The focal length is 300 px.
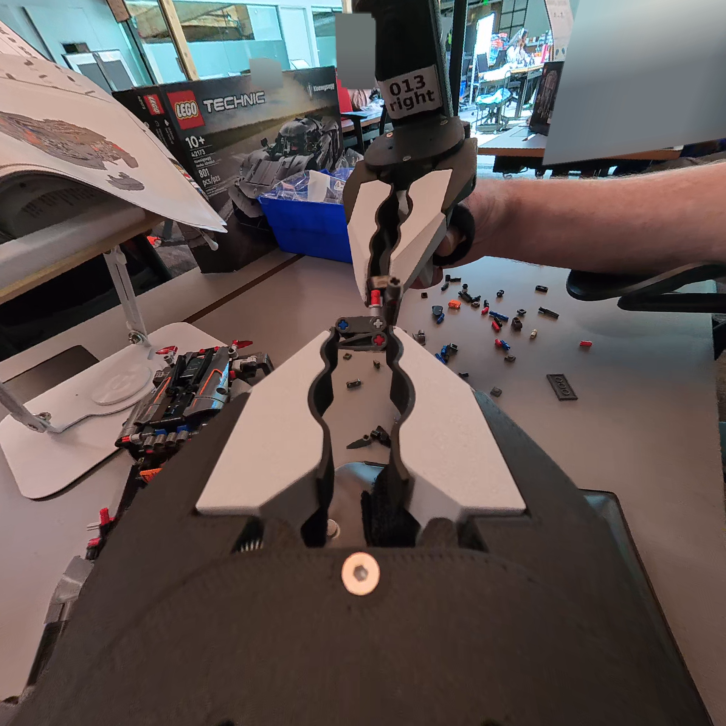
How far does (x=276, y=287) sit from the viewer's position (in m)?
0.508

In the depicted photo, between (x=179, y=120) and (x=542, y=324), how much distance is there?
1.829ft

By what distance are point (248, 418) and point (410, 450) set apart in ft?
0.146

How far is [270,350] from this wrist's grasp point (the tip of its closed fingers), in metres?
0.265

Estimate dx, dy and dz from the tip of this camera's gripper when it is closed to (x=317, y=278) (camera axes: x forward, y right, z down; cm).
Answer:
(36.5, -7.8, -12.7)

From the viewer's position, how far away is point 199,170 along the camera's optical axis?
465 millimetres

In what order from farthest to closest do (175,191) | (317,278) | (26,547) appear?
(317,278) → (175,191) → (26,547)

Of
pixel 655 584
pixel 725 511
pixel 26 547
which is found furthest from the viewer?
pixel 26 547

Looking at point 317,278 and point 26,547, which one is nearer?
point 26,547

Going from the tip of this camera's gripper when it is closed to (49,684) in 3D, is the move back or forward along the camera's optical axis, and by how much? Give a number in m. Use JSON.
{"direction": "back", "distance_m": 0.110}

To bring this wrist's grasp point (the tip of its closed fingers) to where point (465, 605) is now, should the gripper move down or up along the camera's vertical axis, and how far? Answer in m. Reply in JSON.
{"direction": "down", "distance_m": 0.052}

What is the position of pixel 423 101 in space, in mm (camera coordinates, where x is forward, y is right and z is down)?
(215, 43, -184)

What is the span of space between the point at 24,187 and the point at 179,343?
8.76 inches

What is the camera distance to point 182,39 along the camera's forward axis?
4.740m

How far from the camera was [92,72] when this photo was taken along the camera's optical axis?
3.163 feet

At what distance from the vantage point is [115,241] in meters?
0.294

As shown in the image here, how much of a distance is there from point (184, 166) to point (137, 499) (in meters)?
0.550

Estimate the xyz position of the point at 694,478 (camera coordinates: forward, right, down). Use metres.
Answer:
(0.225, 0.244, 0.085)

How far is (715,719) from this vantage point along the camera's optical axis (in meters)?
0.146

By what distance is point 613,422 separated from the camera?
26.5 cm

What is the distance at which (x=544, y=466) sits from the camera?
0.071 meters

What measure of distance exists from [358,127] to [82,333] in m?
2.280

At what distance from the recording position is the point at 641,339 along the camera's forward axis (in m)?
0.333

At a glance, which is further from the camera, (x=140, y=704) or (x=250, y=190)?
(x=250, y=190)

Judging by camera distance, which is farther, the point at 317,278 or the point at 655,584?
the point at 317,278

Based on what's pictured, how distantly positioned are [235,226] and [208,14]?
7212 mm

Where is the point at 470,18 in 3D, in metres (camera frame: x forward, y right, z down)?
(4.708, 1.657, -5.328)
